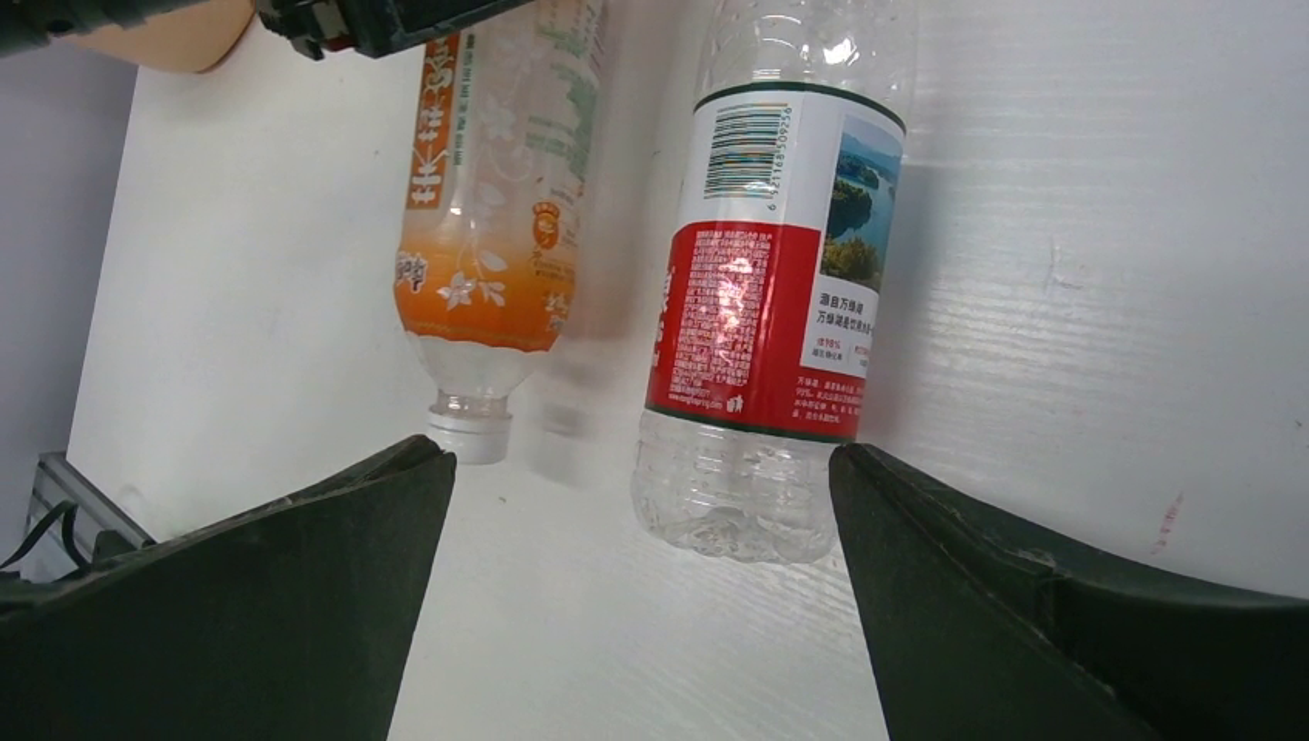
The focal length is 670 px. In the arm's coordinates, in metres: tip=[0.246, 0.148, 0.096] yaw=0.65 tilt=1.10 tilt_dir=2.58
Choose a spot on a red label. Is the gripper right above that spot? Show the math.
Red label: pixel (733, 382)
Going straight down, the gripper lands at: (702, 448)
Offset right in the image: about 0.009 m
Offset up in the image: about 0.017 m
Image right, in the arm's axes = (cos(yaw), sin(yaw)) = (cos(0.65), sin(0.65)) = (0.796, 0.605)
Image up, in the arm's axes = (-sin(yaw), cos(yaw)) = (-0.605, 0.796)
Move = offset right * image right + offset up * image up = 0.009 * (0.796, 0.605) + 0.017 * (-0.605, 0.796) = (-0.003, 0.019) m
New position = tip + move = (0.246, 0.148) + (-0.003, 0.019) = (0.243, 0.167) m
Length of the move = sqrt((-0.003)^2 + 0.019^2) = 0.019 m
Lined up (within 0.02 m)? 0.019 < 0.02, so yes
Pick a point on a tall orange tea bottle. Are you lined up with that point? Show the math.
Tall orange tea bottle: pixel (511, 73)
Going straight down, the gripper lands at: (702, 448)
Offset right in the image: about -0.068 m
Offset up in the image: about 0.122 m
Image right, in the arm's axes = (cos(yaw), sin(yaw)) = (cos(0.65), sin(0.65)) = (0.796, 0.605)
Image up, in the arm's axes = (-sin(yaw), cos(yaw)) = (-0.605, 0.796)
Move = offset right * image right + offset up * image up = -0.068 * (0.796, 0.605) + 0.122 * (-0.605, 0.796) = (-0.128, 0.056) m
New position = tip + move = (0.246, 0.148) + (-0.128, 0.056) = (0.118, 0.204) m
Length of the move = sqrt((-0.128)^2 + 0.056^2) = 0.140 m
Lined up (within 0.02 m)? 0.140 >= 0.02, so no
